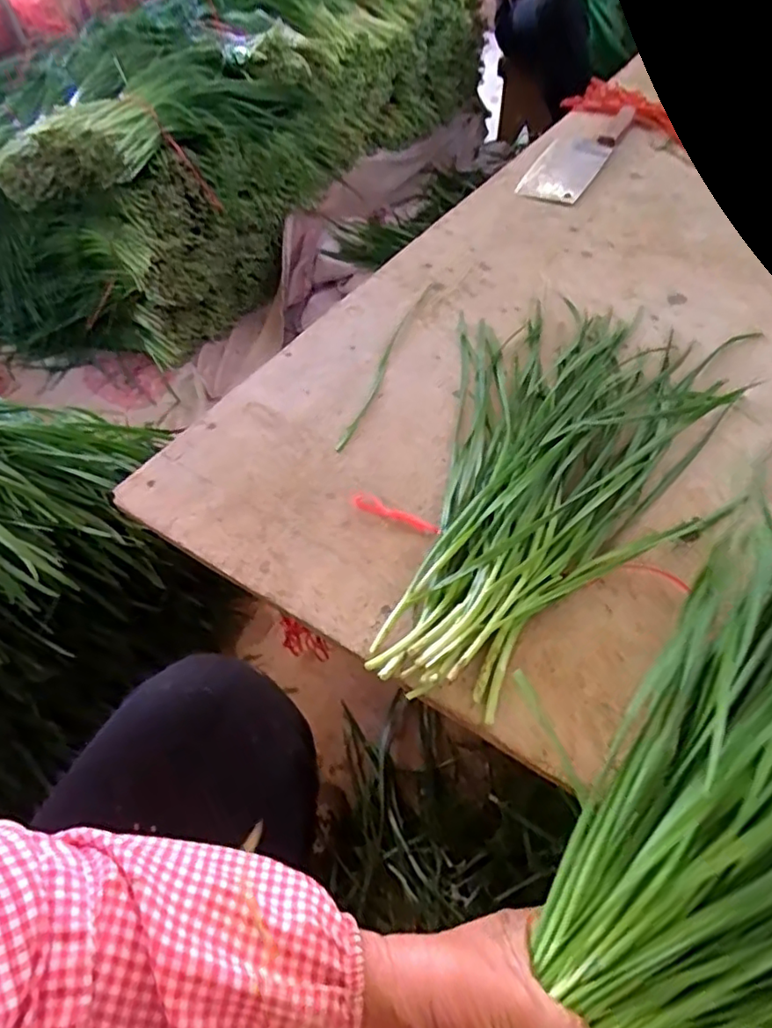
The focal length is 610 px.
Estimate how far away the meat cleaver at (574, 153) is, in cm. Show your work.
Endpoints: (626, 106), (550, 202)
Actual size ≈ 17.1 cm
Size in the image = √((626 − 550)² + (202 − 106)²) = 122 px
Depth = focal length × actual size ÷ size in the image = 610 × 17.1 ÷ 122 = 85.5 cm
